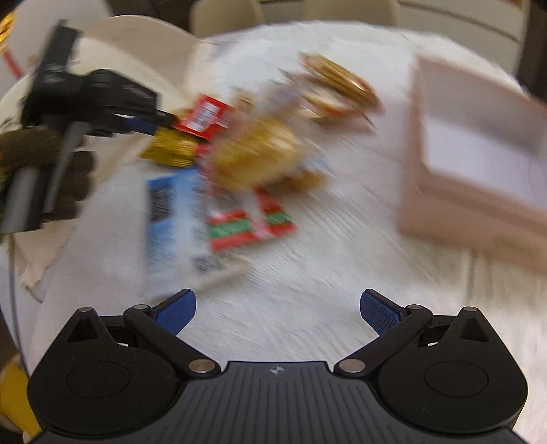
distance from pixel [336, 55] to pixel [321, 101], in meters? Approximately 0.217 m
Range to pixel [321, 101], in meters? Approximately 0.227 m
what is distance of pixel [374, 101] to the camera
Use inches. Approximately 9.8 in
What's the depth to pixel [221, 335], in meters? Approximately 0.174 m
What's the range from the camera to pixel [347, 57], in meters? Approximately 0.341 m
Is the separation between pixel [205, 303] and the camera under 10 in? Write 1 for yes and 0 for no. 1
